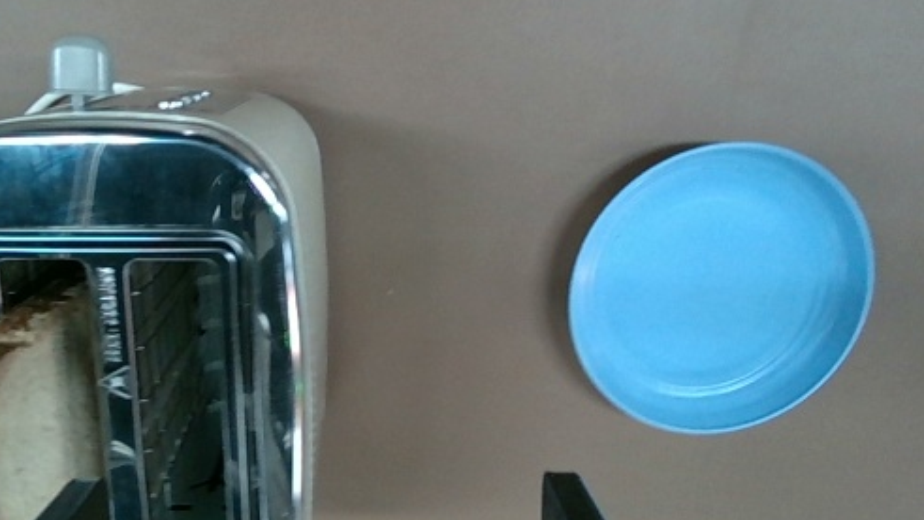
[request] Which has the lower depth value, the toaster or the blue plate?
[reply] the toaster
[request] check: width of the blue plate < 20 inches?
[reply] yes
